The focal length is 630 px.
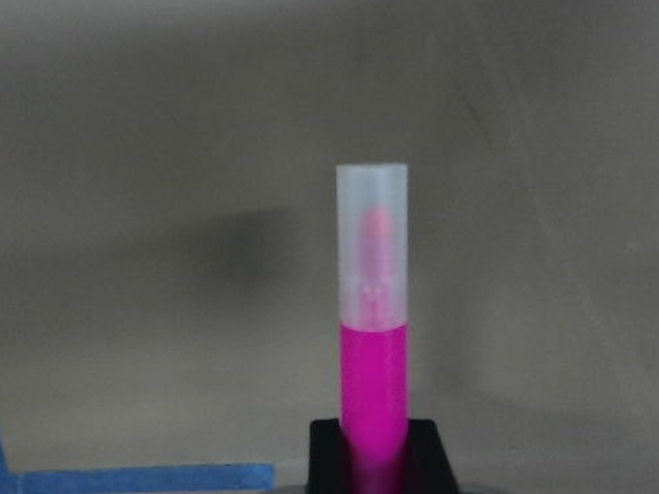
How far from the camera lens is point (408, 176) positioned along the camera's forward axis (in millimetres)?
181

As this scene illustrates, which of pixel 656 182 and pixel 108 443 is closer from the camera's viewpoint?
pixel 656 182

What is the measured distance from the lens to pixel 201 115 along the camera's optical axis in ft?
0.61

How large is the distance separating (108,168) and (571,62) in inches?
5.44

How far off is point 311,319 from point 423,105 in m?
0.07

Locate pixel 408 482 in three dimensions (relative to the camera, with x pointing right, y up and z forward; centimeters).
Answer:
(1.8, -5.3, 14.2)

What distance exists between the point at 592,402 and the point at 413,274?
6.6cm

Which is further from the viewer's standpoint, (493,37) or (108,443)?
(108,443)

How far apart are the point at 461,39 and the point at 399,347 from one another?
0.283 ft

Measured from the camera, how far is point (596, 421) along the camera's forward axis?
19.2 centimetres

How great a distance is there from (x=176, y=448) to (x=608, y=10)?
18.9 cm

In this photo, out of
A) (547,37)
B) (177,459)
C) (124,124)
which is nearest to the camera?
(547,37)

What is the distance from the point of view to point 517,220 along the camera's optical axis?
18.0cm

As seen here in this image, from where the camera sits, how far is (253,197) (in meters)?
0.19

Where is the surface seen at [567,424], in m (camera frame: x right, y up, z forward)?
(0.073, -0.054, 0.193)

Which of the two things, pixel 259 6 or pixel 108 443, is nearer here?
pixel 259 6

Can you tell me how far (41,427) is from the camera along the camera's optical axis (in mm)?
221

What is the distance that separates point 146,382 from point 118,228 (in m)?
0.05

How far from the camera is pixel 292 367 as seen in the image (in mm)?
202

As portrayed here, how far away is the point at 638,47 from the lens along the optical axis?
6.46 inches

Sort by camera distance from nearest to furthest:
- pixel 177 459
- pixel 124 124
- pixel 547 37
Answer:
pixel 547 37
pixel 124 124
pixel 177 459

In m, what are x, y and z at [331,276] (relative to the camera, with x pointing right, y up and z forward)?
(0.001, -0.009, 0.192)

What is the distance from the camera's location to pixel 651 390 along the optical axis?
0.19 metres
